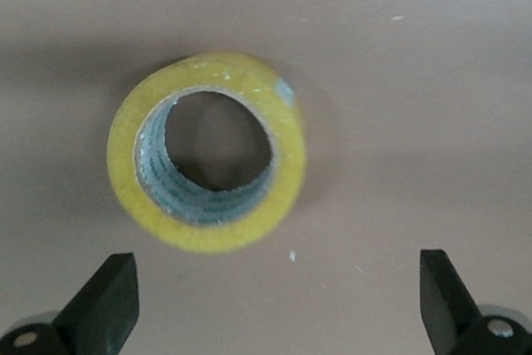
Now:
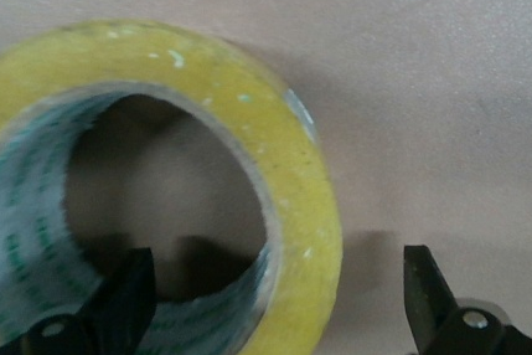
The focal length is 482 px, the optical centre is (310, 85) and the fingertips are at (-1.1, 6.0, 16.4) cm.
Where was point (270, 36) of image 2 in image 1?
[266, 49]
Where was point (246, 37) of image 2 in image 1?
[253, 51]
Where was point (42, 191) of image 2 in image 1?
[158, 137]
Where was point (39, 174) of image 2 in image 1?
[157, 129]
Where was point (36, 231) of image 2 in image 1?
[158, 156]
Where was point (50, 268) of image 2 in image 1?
[166, 174]
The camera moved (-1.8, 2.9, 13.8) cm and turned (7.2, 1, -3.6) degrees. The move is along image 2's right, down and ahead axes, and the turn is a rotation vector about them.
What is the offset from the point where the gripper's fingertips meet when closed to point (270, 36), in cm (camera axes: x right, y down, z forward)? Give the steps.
Match in image 1: (266, 49)
Lens distortion: small
Corrected for the turn = (266, 49) rotated by (-7.2, -1, 3.6) degrees = (258, 107)
Disparity in y = 107 - 36 = 71 px
Pixels from centre = 107 - 85 = 22 px
Depth = (focal length * move down - pixels from centre * move ahead) / disparity = (482 * 2.9 - 22 * 13.8) / 71 = (1397.8 - 303.6) / 71 = 1094.2 / 71 = 15.4 cm
Right of the camera = (x - centre x) * depth / focal length = (270 - 310) * 15.4 / 482 = -1.3 cm
Down from the camera = (y - centre y) * depth / focal length = (36 - 85) * 15.4 / 482 = -1.6 cm
Offset = (right, down, depth) - fingertips = (-1.3, -1.6, 15.4) - (-1.1, 6.0, 16.4) = (-0.2, -7.6, -1.0) cm
Would closing now pinch that exact spot? no
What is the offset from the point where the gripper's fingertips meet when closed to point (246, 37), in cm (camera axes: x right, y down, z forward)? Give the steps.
Match in image 1: (253, 51)
Lens distortion: small
Corrected for the turn = (253, 51) rotated by (-7.2, -1, 3.6) degrees = (245, 108)
Disparity in y = 108 - 37 = 71 px
Pixels from centre = 108 - 85 = 23 px
Depth = (focal length * move down - pixels from centre * move ahead) / disparity = (482 * 2.9 - 23 * 13.8) / 71 = (1397.8 - 317.4) / 71 = 1080.4 / 71 = 15.2 cm
Right of the camera = (x - centre x) * depth / focal length = (246 - 310) * 15.2 / 482 = -2.0 cm
Down from the camera = (y - centre y) * depth / focal length = (37 - 85) * 15.2 / 482 = -1.5 cm
Offset = (right, down, depth) - fingertips = (-2.0, -1.5, 15.2) - (-1.1, 6.0, 16.4) = (-0.9, -7.5, -1.2) cm
Would closing now pinch that exact spot? no
